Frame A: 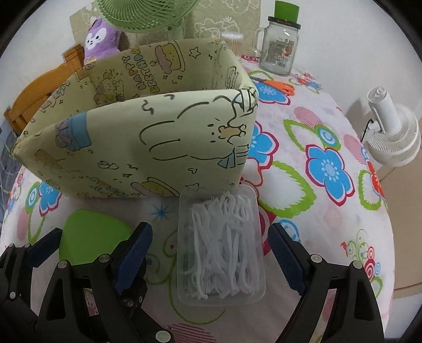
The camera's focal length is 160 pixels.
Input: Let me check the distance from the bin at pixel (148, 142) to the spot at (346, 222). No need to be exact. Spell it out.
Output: one hundred ninety-five millimetres
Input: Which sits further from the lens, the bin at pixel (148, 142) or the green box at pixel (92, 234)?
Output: the green box
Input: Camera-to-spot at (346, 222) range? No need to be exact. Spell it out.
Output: one hundred twenty-four millimetres
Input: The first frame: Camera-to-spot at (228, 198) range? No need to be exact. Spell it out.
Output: one hundred twenty-three millimetres
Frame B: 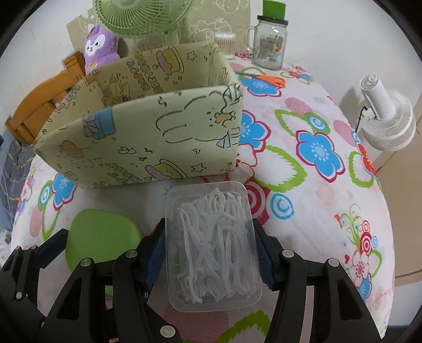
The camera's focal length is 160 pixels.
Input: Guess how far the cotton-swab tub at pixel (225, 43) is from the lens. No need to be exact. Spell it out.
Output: three hundred two millimetres
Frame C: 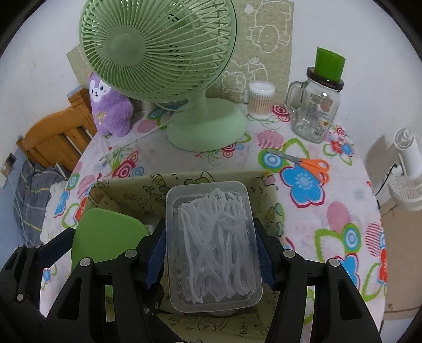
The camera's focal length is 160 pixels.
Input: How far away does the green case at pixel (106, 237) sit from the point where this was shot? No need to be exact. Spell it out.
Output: one hundred ten millimetres
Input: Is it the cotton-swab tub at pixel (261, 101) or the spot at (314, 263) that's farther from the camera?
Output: the cotton-swab tub at pixel (261, 101)
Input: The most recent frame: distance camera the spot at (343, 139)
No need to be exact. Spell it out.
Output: two hundred seventy-seven millimetres
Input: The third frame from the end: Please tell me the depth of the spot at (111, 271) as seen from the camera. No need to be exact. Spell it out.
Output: sixty millimetres
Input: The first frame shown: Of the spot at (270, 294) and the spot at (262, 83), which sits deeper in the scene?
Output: the spot at (262, 83)
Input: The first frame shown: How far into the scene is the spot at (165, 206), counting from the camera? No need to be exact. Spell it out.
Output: one hundred thirty-eight millimetres
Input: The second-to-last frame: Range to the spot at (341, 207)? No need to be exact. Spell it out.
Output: one hundred forty millimetres
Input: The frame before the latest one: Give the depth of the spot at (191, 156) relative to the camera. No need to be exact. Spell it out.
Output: one hundred twenty-six millimetres
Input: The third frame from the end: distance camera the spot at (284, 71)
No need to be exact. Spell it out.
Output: two hundred seventy-two millimetres
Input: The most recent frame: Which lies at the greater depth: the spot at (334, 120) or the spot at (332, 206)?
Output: the spot at (334, 120)
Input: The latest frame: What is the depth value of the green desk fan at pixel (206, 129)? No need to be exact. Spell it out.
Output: two hundred ninety-eight millimetres
